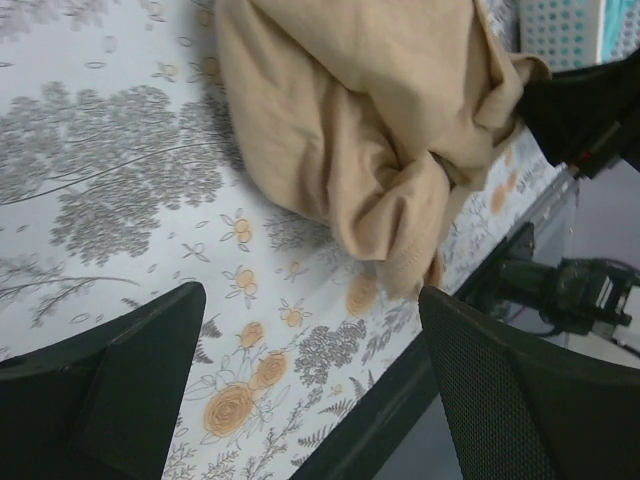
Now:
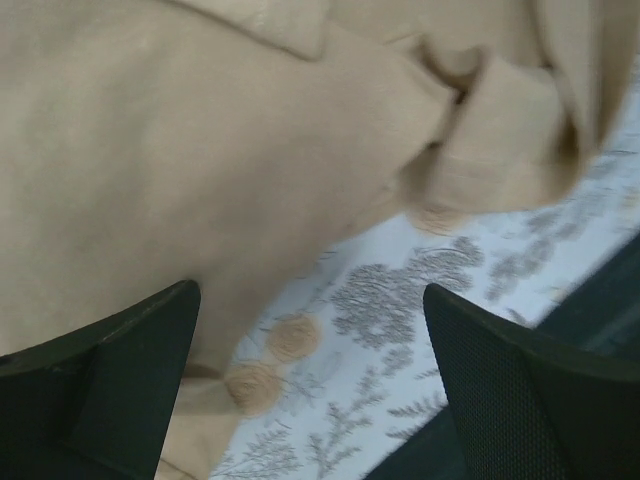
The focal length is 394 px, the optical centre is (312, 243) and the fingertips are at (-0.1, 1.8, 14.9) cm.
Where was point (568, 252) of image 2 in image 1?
[394, 339]
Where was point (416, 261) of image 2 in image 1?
[341, 329]
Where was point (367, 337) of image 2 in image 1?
[306, 376]
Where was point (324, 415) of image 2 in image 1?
[264, 439]
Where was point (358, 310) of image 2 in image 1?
[308, 355]
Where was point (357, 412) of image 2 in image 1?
[282, 438]
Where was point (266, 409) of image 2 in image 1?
[234, 429]
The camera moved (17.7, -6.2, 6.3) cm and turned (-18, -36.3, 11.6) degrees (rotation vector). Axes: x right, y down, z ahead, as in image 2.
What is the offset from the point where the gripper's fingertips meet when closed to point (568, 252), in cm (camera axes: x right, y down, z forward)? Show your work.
In image 1: (394, 339)
Lens distortion: small
Corrected for the turn = (394, 339) rotated by (18, 36.3, -11.6) degrees = (758, 163)
Shift in x = 758 - 568 = 190 px
Pixels from centre = 758 - 312 = 446 px
Depth = (focal length * move right - pixels from centre * move ahead) / shift = (394 * 17.7 - 446 * 6.3) / 190 = (6973.8 - 2809.8) / 190 = 4164 / 190 = 21.9 cm
Right of the camera ≈ 14.5 cm
Down from the camera ≈ 0.5 cm
Offset = (right, down, depth) - fingertips = (14.5, 0.5, 21.9) - (-0.1, 1.8, 14.9) = (14.6, -1.3, 7.0) cm
If I closed now, would that point be between the fingertips? no
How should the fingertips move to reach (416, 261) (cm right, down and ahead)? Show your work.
In image 1: (341, 329)
Lens distortion: small
Corrected for the turn = (341, 329) rotated by (18, 36.3, -11.6) degrees = (655, 165)
Shift in x = 655 - 416 = 239 px
Pixels from centre = 655 - 312 = 343 px
Depth = (focal length * move right - pixels from centre * move ahead) / shift = (394 * 17.7 - 343 * 6.3) / 239 = (6973.8 - 2160.9) / 239 = 4812.9 / 239 = 20.1 cm
Right of the camera = (x - centre x) * depth / focal length = (416 - 312) * 20.1 / 394 = 5.3 cm
Down from the camera = (y - centre y) * depth / focal length = (261 - 243) * 20.1 / 394 = 0.9 cm
Offset = (right, down, depth) - fingertips = (5.3, 0.9, 20.1) - (-0.1, 1.8, 14.9) = (5.4, -0.9, 5.2) cm
If I closed now, would that point be between the fingertips? no
